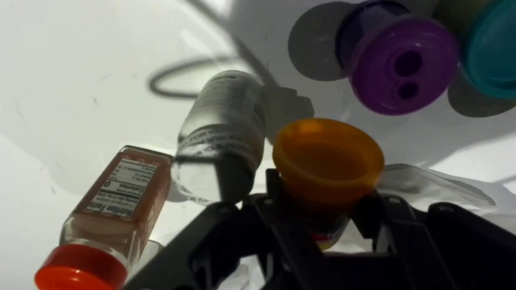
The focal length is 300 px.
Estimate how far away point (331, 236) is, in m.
0.145
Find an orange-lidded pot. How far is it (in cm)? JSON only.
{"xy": [328, 154], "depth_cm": 15.0}
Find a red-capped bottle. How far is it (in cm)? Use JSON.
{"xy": [113, 201], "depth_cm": 18.9}
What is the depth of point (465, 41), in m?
0.127
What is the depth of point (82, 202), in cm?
18.4
